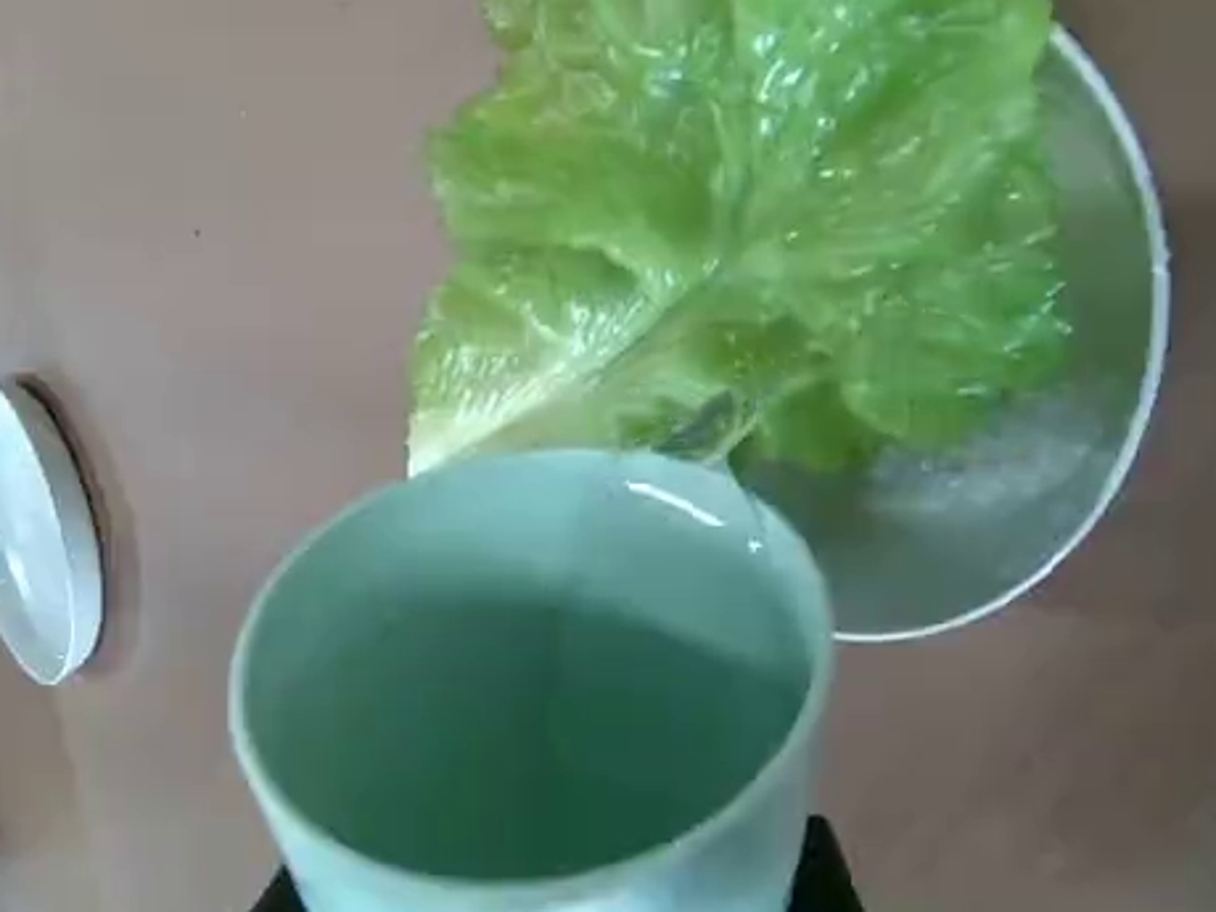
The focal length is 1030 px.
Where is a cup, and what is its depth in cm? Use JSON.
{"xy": [532, 683], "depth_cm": 15.1}
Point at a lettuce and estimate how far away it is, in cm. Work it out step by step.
Pixel: (744, 191)
Edges: (432, 159), (1040, 159)
Size in the image = 1040 - 432 = 608 px
Actual size ~ 10.3 cm
Distance = focal length * actual size / size in the image = 1030 * 10.3 / 608 = 17.4 cm
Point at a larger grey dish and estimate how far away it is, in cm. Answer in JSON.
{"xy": [926, 543], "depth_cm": 18.6}
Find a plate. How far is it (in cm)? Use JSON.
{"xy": [27, 522], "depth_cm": 60.1}
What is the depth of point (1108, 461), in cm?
15.4
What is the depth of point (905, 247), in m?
0.161
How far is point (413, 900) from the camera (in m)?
0.092
